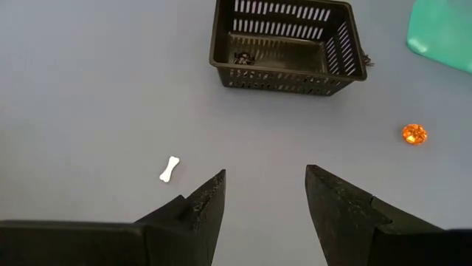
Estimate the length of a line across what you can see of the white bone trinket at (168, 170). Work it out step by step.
True size ~ 2.6 cm
Edges: (163, 181), (176, 156)
Size in the image = sqrt((176 - 163)**2 + (181 - 156)**2) = 28 px
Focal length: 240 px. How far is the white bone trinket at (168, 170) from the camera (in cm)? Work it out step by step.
Distance = focal length * true size / size in the image = 240 * 2.6 / 28 = 22.3 cm
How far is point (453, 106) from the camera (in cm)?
29.7
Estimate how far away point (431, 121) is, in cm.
28.5
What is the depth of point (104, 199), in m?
0.22
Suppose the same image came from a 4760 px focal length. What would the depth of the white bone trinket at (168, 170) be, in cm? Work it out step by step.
Distance = focal length * true size / size in the image = 4760 * 2.6 / 28 = 442.0 cm
